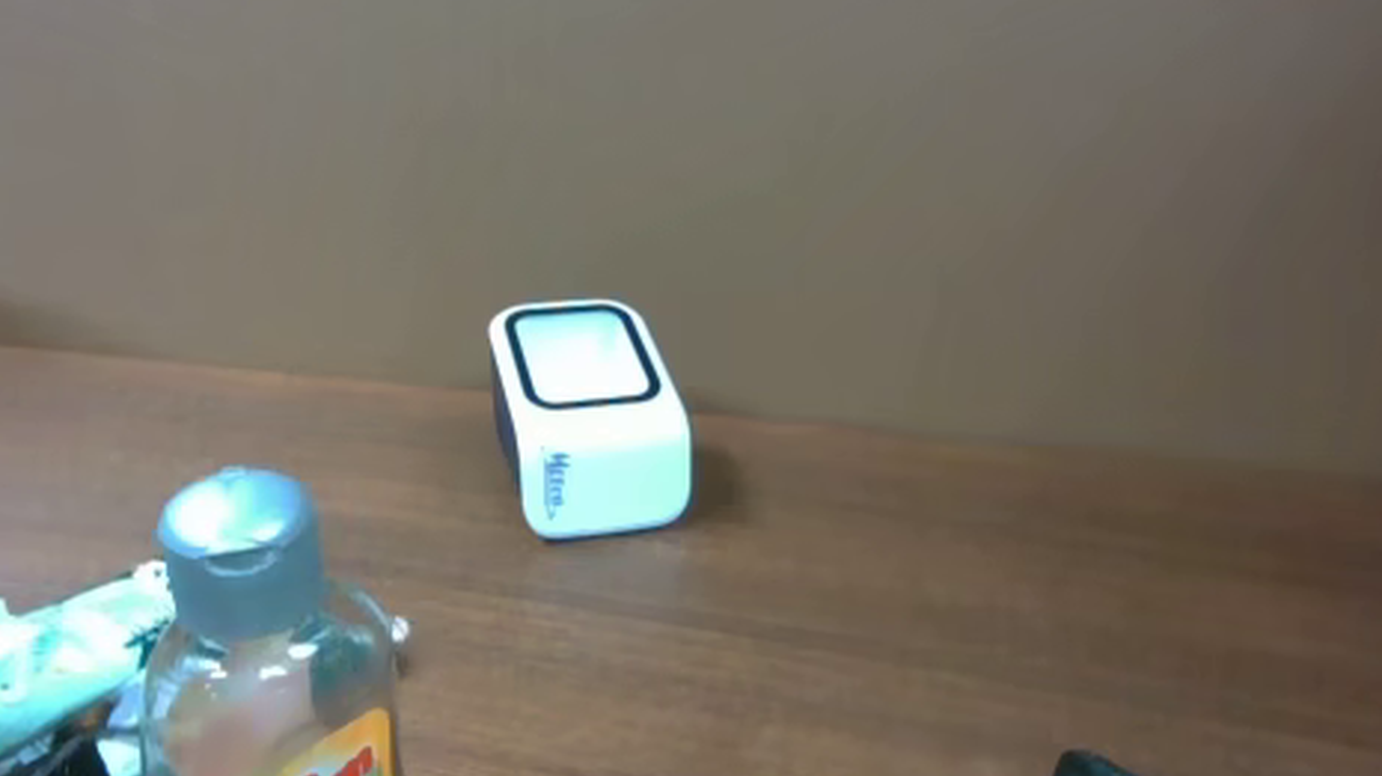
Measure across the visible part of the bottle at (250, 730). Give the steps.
Actual span ≈ 5.2 cm
Edge pixels: (145, 742), (393, 716)
Apparent span = √((393 - 145)² + (742 - 716)²) = 249 px
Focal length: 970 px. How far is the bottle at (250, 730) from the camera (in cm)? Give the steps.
Distance from the camera = focal length × actual span / apparent span = 970 × 5.2 / 249 = 20.3 cm
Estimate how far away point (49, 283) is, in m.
0.722
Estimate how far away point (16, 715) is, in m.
0.325
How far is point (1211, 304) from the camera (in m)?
0.537
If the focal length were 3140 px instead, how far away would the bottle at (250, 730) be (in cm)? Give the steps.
Distance from the camera = focal length × actual span / apparent span = 3140 × 5.2 / 249 = 65.6 cm
